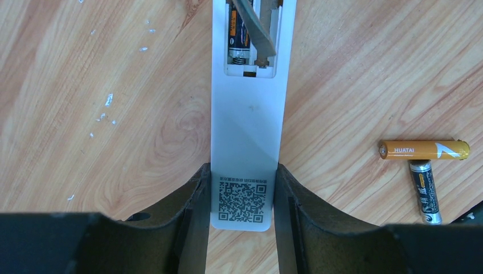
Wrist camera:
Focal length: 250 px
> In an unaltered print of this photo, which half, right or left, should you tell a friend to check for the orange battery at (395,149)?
right
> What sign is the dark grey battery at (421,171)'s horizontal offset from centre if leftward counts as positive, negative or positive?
negative
